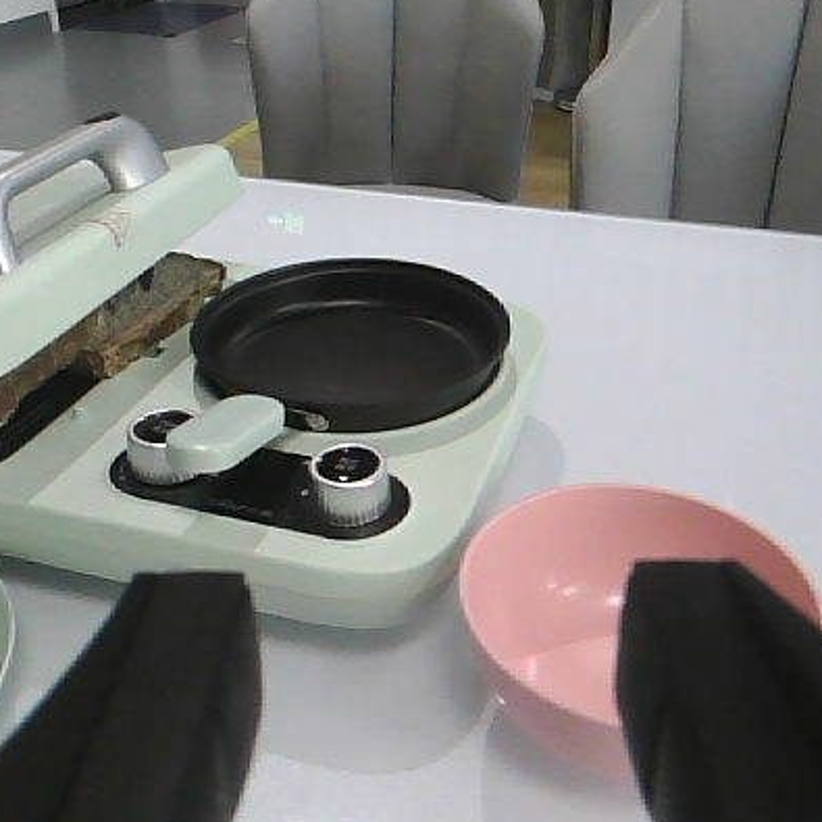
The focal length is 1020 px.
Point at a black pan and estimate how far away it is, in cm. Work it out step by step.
Position in the image: (367, 344)
Opposite edges: (192, 344), (506, 344)
Apparent span = 506 - 192 = 314 px
True span ≈ 15.8 cm
Depth = focal length · true span / apparent span = 1020 · 15.8 / 314 = 51.3 cm
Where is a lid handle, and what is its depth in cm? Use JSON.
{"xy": [117, 144], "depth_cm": 51.4}
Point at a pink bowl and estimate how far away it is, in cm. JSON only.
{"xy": [542, 577], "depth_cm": 42.5}
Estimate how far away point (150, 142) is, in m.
0.531
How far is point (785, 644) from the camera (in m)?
0.082
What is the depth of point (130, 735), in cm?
7.5
